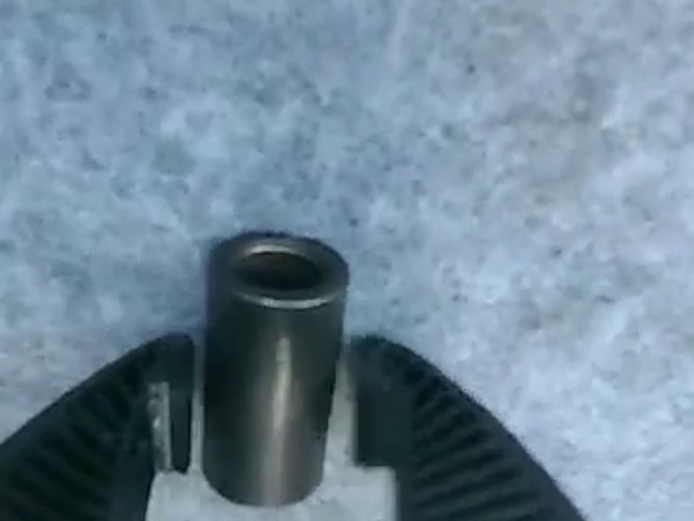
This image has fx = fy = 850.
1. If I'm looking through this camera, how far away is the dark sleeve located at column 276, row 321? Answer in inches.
The camera is 4.2 in from the dark sleeve located at column 276, row 321.
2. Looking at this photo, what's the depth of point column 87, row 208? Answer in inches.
Looks like 4.5 in.
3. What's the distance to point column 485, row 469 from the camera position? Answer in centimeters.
Approximately 9.9 cm.
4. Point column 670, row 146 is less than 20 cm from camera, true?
yes
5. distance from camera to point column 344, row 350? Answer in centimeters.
Roughly 12.2 cm from the viewpoint.
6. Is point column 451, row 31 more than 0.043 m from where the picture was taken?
yes
